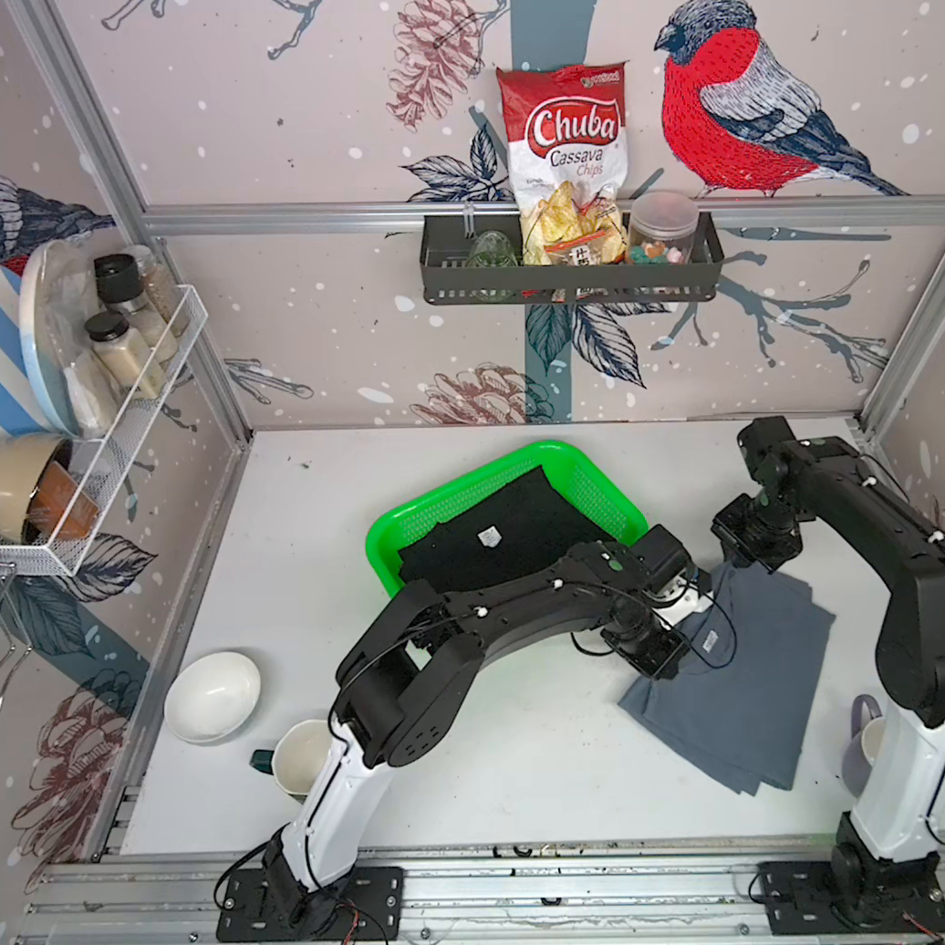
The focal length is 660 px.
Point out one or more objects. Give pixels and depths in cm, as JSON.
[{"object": "white wire rack", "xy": [157, 366], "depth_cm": 82.4}, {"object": "clear jar with lid", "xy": [666, 223], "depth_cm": 82.9}, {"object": "spice jar black lid", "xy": [119, 275], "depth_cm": 79.9}, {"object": "green glass jar", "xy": [493, 246], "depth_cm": 91.3}, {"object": "beige bowl", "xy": [0, 482], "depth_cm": 60.8}, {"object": "Chuba cassava chips bag", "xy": [569, 146], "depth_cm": 80.7}]
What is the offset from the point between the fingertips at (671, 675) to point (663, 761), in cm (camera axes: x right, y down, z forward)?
-1.5, 10.4, -2.1
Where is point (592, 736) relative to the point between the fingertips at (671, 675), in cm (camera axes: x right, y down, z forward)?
-10.4, 8.0, -0.1
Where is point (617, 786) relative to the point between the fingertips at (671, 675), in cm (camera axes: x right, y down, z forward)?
-7.6, 12.8, -4.0
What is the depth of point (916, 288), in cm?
109.1
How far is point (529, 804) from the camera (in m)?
0.818
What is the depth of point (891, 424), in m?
1.239
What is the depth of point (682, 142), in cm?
91.2
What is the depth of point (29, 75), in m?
0.766
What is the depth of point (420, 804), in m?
0.820
